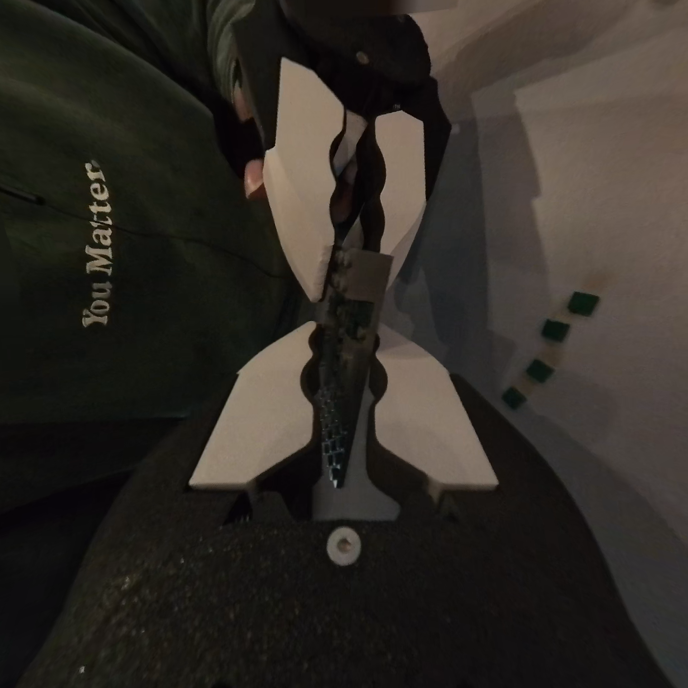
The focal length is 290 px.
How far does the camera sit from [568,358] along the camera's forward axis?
0.124 metres

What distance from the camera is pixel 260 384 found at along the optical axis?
9.0 centimetres

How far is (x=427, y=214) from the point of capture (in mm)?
189

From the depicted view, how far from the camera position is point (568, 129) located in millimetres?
126

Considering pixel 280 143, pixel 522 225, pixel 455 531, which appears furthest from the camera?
pixel 522 225

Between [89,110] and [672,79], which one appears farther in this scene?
[89,110]

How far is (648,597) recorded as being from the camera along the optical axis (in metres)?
0.103

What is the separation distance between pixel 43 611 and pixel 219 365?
217 millimetres

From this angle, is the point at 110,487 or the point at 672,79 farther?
the point at 110,487

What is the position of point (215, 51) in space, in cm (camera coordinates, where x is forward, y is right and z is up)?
(27.6, -12.3, 28.0)

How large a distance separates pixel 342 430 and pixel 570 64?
0.185m

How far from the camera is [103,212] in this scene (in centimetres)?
22.3

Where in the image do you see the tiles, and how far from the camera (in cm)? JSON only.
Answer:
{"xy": [555, 330], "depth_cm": 12.5}

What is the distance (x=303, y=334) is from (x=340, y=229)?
11.3cm

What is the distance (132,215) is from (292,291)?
149 mm

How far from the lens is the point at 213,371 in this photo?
29.4 centimetres

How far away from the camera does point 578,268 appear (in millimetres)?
122

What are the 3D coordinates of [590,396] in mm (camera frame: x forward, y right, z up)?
(118, 101, -21)
